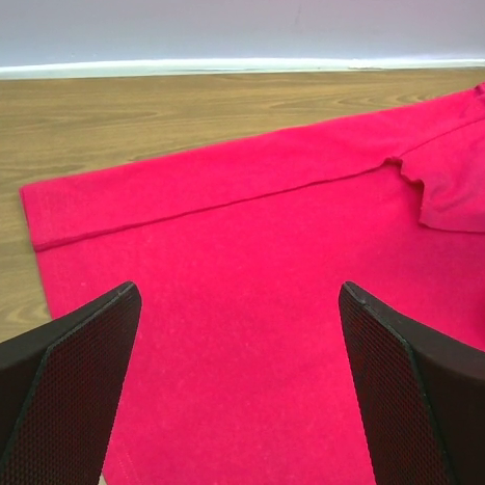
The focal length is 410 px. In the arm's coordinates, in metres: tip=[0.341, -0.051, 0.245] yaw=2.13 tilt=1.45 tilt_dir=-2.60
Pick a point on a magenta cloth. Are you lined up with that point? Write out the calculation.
Magenta cloth: pixel (419, 204)
Where the gripper would land if lowered straight down: (212, 410)
Offset right in the picture ≈ 0.232 m
Offset up in the picture ≈ 0.231 m
Picture right, in the arm's axes = (cos(yaw), sin(yaw)) = (cos(2.13), sin(2.13)) = (-0.531, 0.848)
Picture up, in the arm's axes = (-sin(yaw), cos(yaw)) = (-0.848, -0.531)
Move = offset right * picture right + offset up * picture up = 0.232 * (-0.531, 0.848) + 0.231 * (-0.848, -0.531) = (-0.319, 0.074) m
Goal = tip + move = (0.341, -0.051) + (-0.319, 0.074) = (0.022, 0.023) m
Distance to move = sqrt((-0.319)^2 + 0.074^2) = 0.327 m
Lined up (within 0.02 m)? 0.327 >= 0.02, so no
